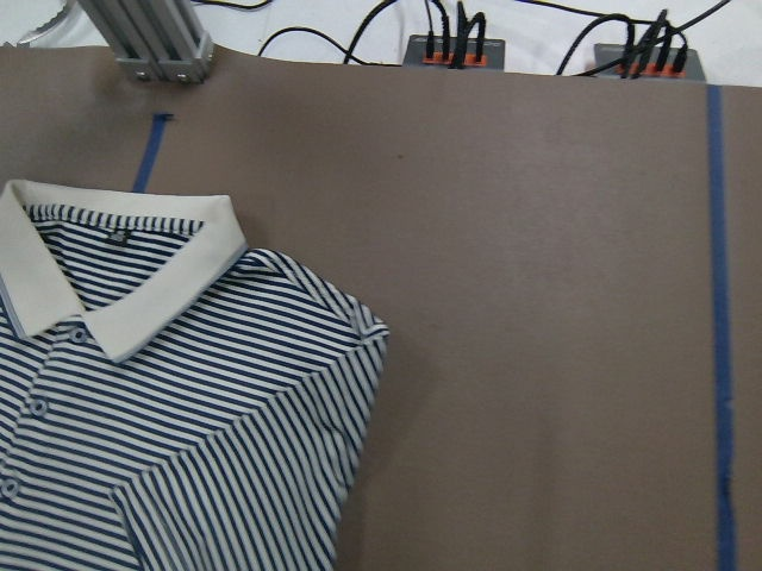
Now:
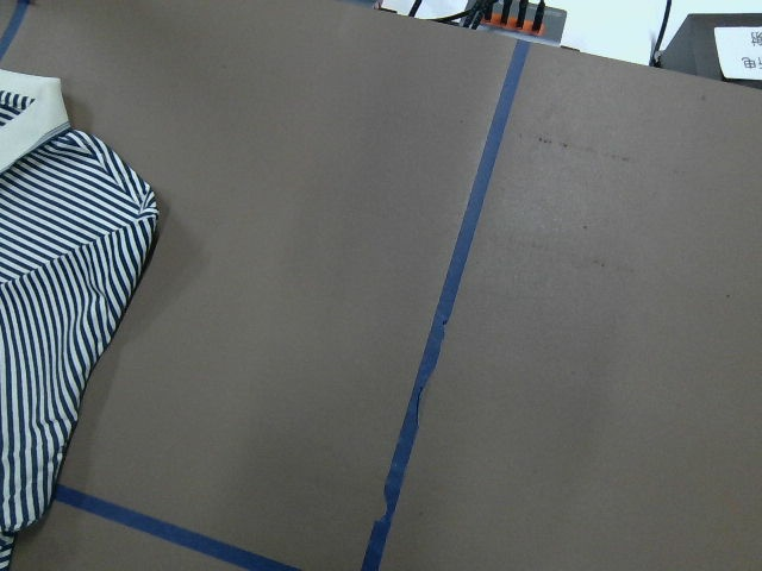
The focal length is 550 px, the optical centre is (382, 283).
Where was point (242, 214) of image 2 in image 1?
[466, 313]
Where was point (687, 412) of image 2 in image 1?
out of view
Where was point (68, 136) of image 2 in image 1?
[250, 256]
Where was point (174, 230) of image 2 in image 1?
[394, 342]
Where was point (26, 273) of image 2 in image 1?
[238, 419]
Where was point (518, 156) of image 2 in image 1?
[748, 204]
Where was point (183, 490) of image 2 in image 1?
out of view
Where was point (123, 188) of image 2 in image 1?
[324, 305]
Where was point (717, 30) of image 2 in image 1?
out of view
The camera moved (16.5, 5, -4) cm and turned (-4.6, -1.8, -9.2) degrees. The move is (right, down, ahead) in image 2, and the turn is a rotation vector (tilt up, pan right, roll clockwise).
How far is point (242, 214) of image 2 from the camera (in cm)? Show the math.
Same point in image 1: (466, 313)
Lens distortion: small
With the camera's turn undone = (466, 313) rotated by (4.6, 1.8, 9.2) degrees = (481, 284)
Shift in x = 481 - 242 = 239 px
Pixels from centre = 481 - 382 = 99 px
Depth = (focal length · move right - pixels from centre · move ahead) / shift = (550 · 16.5 - 99 · (-4)) / 239 = (9075 - (-396)) / 239 = 9471 / 239 = 39.6 cm
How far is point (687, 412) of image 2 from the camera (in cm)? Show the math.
Same point in image 1: out of view, so can't triangulate
Depth by eye ≈ 34.2 cm
